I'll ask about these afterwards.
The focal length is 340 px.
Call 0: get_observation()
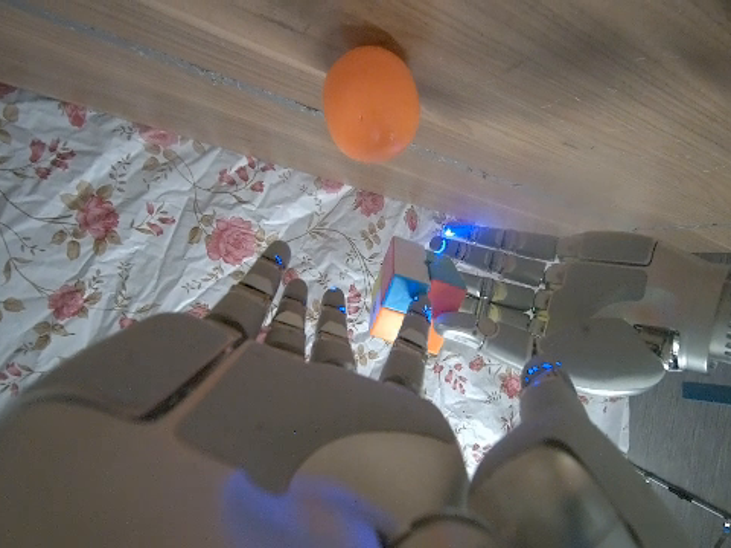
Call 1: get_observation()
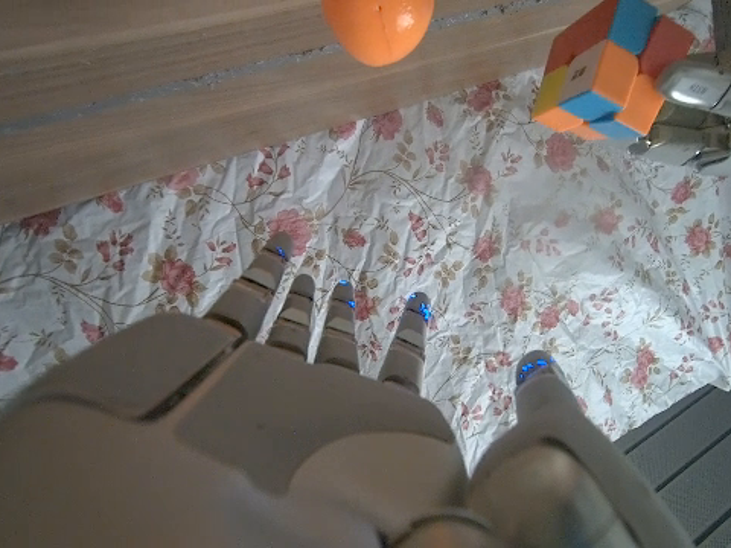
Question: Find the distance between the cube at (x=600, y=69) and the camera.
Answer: ~7 inches

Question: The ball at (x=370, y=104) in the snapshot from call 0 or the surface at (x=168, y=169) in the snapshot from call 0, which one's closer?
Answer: The ball at (x=370, y=104) in the snapshot from call 0

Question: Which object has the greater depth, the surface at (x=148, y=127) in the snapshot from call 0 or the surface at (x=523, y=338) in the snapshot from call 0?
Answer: The surface at (x=148, y=127) in the snapshot from call 0

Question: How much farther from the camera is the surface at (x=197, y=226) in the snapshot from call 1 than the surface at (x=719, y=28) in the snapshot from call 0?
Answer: 15 inches

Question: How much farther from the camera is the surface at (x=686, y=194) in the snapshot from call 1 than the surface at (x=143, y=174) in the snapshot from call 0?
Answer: 11 inches

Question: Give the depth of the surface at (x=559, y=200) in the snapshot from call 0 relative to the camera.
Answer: ~20 inches

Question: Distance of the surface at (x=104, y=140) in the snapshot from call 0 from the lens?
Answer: ~21 inches

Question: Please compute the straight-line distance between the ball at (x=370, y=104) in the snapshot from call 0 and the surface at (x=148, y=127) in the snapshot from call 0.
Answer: ~18 inches

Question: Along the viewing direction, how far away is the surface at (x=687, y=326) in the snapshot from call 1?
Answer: ~32 inches

